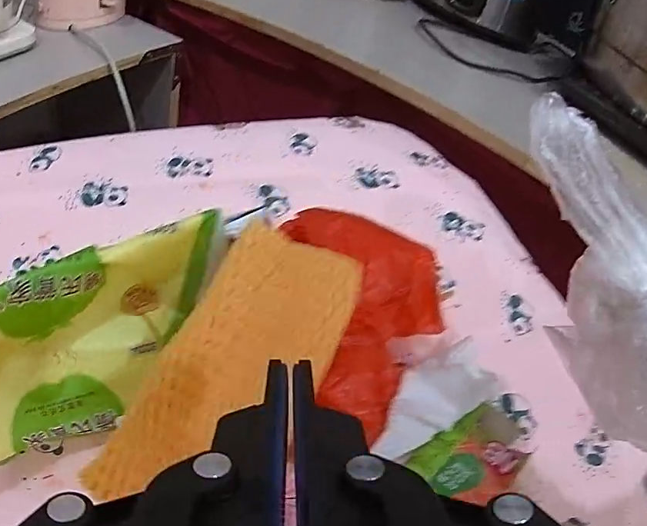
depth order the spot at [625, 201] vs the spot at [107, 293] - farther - The spot at [107, 293]
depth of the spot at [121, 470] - 0.15 m
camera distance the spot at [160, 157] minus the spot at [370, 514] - 0.29 m
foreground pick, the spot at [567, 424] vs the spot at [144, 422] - The spot at [144, 422]
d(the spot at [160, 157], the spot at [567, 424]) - 0.36 m
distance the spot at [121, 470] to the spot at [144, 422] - 0.02 m
